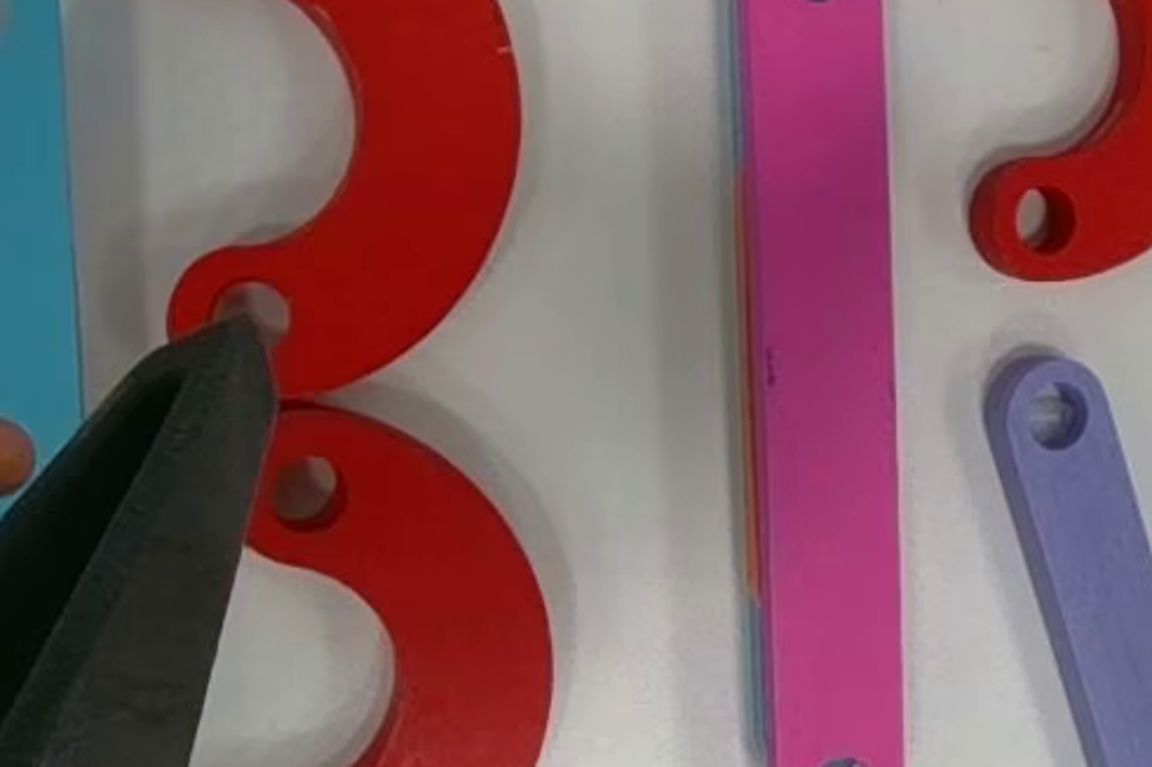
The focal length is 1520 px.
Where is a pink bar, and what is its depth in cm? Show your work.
Pixel: (812, 36)
Edges: (749, 375), (892, 370)
Span in pixels = √((892 − 749)² + (375 − 370)²) = 143 px
Physical span ≈ 2.0 cm
Distance from the camera = focal length × physical span ÷ span in pixels = 1520 × 2.0 ÷ 143 = 21.3 cm
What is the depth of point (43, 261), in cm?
17.0
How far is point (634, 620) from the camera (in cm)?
21.1
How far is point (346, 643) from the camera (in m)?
0.20
